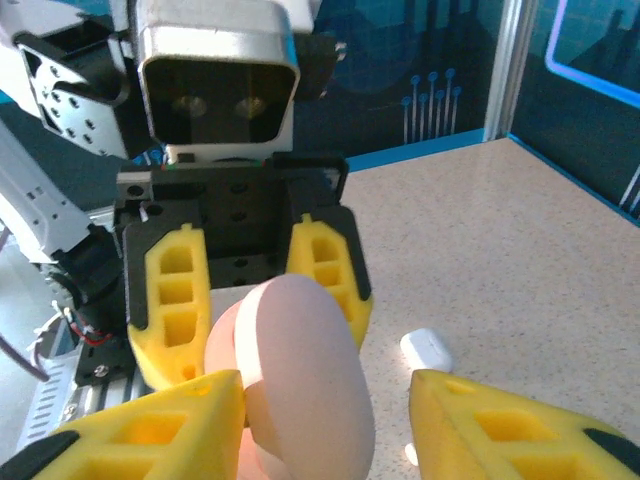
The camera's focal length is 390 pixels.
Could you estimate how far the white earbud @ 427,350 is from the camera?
Around 17.1 inches.
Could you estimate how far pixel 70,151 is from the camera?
Around 27.2 inches.
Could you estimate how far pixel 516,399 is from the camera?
Around 2.8 inches.
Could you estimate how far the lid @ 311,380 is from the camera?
Around 3.6 inches.
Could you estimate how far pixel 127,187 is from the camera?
Around 6.1 inches.
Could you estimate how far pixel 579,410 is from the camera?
Around 15.3 inches.
